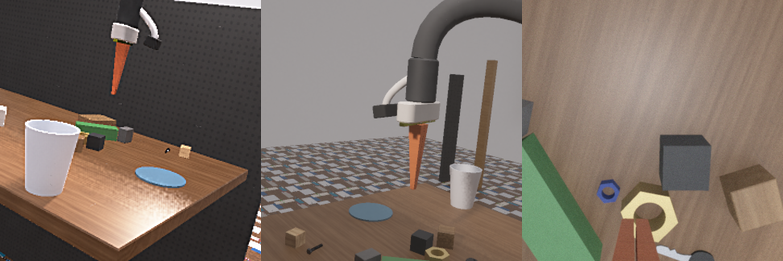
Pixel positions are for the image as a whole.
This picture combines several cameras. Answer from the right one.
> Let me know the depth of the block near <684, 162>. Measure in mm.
230
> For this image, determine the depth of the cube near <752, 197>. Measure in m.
0.238
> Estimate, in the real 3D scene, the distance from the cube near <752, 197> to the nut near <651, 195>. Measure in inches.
2.8
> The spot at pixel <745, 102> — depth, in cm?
25.6
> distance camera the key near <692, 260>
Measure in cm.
28.1
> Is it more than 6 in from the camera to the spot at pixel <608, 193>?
yes
